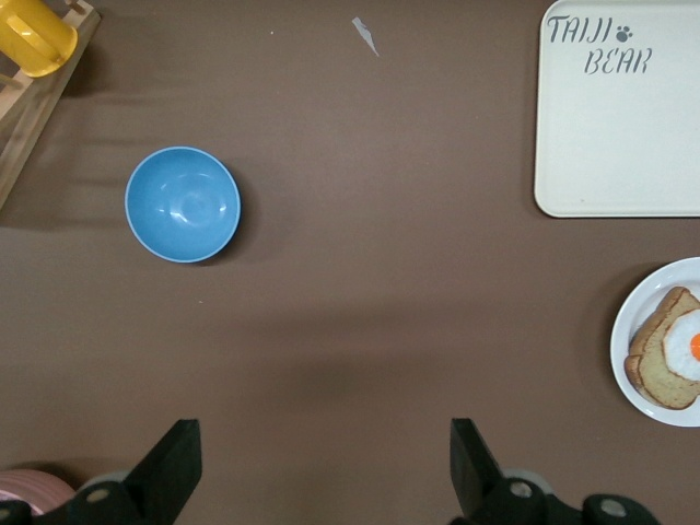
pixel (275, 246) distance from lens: 55.0 cm
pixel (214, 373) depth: 56.6 cm
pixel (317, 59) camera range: 52.6 cm
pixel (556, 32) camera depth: 52.4 cm
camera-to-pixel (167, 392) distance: 56.9 cm
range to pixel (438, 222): 54.7 cm
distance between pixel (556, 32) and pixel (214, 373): 62.0 cm
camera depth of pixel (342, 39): 52.4 cm
